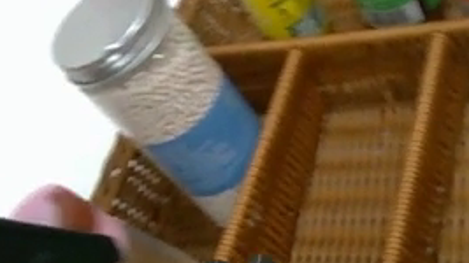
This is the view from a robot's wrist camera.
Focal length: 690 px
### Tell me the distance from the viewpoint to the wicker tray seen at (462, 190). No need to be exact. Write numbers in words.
Thirty-five centimetres.

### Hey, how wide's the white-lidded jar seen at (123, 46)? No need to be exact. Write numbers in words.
Five centimetres.

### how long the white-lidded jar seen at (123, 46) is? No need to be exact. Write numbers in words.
Twelve centimetres.

